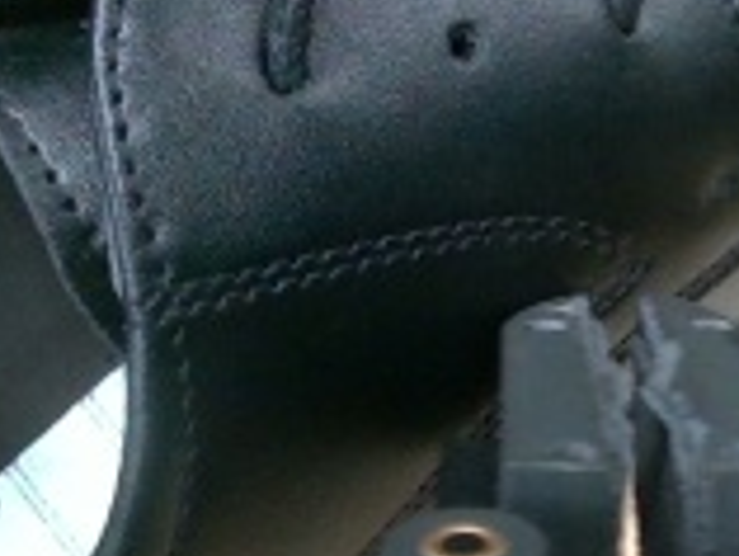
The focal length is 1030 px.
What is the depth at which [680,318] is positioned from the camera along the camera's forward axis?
0.307 ft

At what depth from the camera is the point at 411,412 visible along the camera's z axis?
0.294ft

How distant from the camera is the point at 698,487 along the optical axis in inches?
2.78

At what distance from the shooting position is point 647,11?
10.9 centimetres

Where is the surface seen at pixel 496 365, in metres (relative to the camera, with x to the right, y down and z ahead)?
(0.012, 0.008, 0.093)

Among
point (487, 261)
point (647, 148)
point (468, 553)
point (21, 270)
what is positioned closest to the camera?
point (468, 553)

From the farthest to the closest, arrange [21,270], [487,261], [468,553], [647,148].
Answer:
[21,270] → [647,148] → [487,261] → [468,553]

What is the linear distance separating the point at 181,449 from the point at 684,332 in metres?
0.045

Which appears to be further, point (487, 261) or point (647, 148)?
point (647, 148)

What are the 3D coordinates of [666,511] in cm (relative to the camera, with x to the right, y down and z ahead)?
(2.3, 1.8, 7.7)

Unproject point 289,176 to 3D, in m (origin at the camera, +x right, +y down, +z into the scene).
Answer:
(-0.007, -0.009, 0.095)

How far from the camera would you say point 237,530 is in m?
0.085

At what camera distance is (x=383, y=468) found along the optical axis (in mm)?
91

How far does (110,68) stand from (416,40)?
28mm

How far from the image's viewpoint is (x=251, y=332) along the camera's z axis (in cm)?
8.7

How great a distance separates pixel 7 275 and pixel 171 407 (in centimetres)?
8.3

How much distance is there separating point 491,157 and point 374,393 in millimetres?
30

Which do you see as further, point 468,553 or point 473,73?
point 473,73

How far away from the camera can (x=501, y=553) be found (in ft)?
0.218

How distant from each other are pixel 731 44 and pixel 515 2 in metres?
0.028

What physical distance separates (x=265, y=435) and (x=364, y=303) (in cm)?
2.1

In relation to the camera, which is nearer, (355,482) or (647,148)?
(355,482)

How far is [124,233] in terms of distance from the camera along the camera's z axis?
89 mm
